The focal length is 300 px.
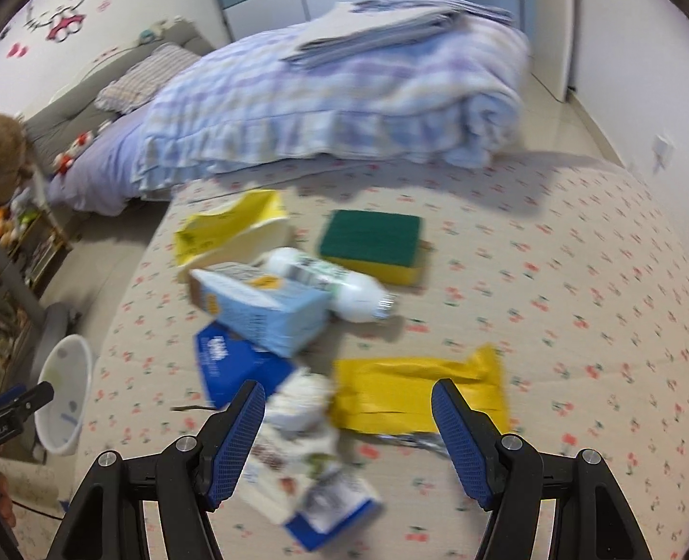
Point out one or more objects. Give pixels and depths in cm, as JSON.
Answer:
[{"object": "checked quilt", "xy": [347, 99], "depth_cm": 28.4}, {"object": "trash", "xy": [295, 316], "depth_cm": 19.0}]

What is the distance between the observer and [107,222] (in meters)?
1.16

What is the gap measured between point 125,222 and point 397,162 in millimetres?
1313

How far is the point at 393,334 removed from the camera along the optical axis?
22.9 centimetres

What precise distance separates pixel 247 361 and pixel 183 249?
154 mm

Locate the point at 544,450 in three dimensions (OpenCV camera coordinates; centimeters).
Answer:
(14.2, 11.7, 14.9)

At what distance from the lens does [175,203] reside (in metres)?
0.42

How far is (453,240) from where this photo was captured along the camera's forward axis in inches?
10.71

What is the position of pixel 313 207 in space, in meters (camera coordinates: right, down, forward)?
(-0.036, -0.084, 0.337)

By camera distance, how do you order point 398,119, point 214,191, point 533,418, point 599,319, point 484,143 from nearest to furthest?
point 533,418 → point 599,319 → point 484,143 → point 398,119 → point 214,191

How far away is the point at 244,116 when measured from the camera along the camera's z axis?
334mm

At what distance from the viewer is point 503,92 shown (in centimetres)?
20.3

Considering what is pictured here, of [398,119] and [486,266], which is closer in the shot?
[486,266]

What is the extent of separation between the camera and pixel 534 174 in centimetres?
31.7

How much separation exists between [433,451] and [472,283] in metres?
0.14

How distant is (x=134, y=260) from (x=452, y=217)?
1.06m

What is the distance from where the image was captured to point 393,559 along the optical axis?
12.7 centimetres

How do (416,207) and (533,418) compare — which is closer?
(533,418)
